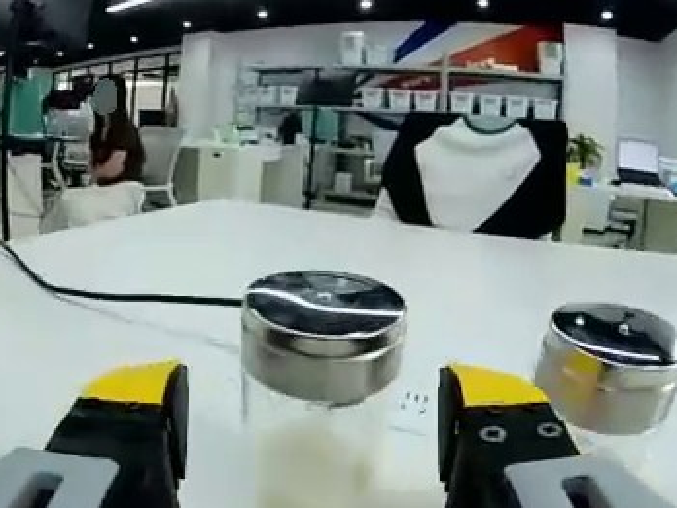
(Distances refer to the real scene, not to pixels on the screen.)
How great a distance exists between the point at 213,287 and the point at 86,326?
0.158 meters

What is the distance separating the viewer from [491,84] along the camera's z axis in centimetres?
426.3

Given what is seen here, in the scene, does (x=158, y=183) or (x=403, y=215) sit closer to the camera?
(x=403, y=215)

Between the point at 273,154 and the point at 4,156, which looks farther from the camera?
the point at 273,154

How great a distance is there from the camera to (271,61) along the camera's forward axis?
5070mm

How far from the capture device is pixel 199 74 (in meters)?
4.811

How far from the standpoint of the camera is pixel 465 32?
14.432ft

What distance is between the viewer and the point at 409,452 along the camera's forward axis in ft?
0.727

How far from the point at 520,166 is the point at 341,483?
831mm

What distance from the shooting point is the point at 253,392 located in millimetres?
131

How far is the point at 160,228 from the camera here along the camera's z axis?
2.130ft

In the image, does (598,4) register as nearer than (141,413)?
No

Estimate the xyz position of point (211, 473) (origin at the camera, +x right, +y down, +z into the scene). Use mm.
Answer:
(-64, 120, 190)

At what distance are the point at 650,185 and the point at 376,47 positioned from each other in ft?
12.750

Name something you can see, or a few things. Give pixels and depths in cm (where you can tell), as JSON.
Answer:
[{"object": "black cable", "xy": [88, 294]}, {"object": "white table", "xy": [84, 341], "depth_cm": 28.7}, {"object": "clear seasoning bottle", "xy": [320, 419]}]

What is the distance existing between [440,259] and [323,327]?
519 mm

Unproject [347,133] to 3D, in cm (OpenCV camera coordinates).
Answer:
(11.9, -153.5, 508.8)

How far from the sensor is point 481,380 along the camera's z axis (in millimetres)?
100
